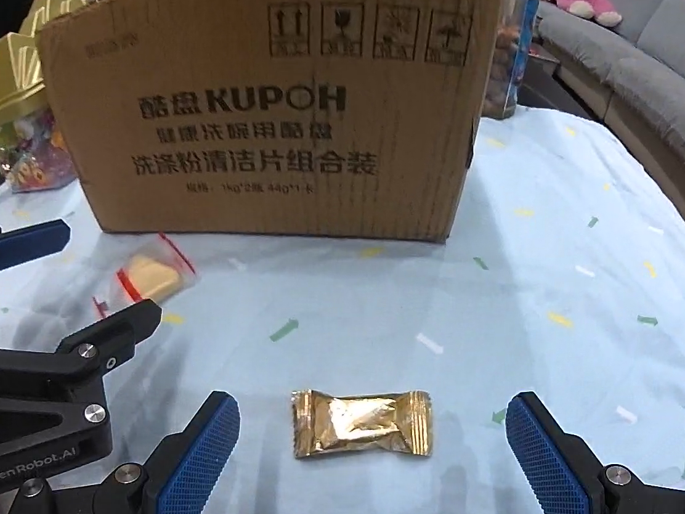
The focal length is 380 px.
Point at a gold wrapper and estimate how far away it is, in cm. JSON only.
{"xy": [331, 423], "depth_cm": 14.6}
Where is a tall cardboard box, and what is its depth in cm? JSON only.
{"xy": [293, 95], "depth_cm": 14.9}
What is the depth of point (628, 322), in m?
0.19
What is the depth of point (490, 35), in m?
0.13
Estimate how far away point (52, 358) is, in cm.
9.1
